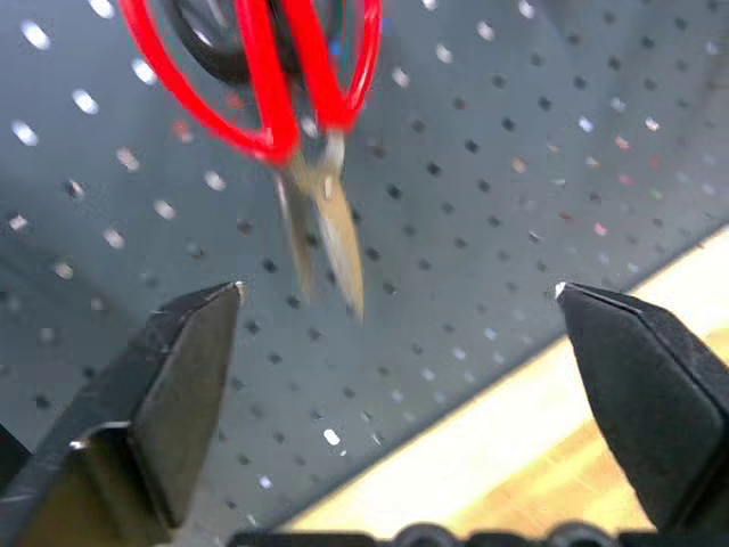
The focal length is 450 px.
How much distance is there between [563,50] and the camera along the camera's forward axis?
0.759 feet

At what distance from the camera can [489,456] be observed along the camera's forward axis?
10.24 inches

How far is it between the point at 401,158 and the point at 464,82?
48 mm

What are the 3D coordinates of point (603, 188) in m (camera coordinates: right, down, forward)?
(0.149, -0.054, 0.278)

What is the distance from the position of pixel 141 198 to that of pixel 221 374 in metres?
0.129

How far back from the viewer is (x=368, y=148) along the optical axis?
0.213 metres

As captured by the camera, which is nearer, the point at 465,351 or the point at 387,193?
the point at 387,193

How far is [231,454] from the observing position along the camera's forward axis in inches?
10.36

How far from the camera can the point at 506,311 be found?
28.9 centimetres

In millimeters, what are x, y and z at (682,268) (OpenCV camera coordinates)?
(213, -4, 297)

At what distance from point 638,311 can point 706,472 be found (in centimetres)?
2.8

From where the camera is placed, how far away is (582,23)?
0.230m

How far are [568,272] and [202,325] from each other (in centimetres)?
27.0

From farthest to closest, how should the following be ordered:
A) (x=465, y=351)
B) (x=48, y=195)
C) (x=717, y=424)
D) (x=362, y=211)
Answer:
(x=465, y=351), (x=362, y=211), (x=48, y=195), (x=717, y=424)

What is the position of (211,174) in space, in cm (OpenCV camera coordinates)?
(-6.5, -4.3, 19.3)

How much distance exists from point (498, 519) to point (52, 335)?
0.785 ft

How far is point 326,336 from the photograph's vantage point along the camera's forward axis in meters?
0.251

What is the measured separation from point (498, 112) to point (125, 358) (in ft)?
0.709

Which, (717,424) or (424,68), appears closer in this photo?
(717,424)

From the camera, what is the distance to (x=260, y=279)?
22.1 centimetres

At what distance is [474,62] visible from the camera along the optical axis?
21.6 cm

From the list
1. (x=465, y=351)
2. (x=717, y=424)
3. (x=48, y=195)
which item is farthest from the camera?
(x=465, y=351)
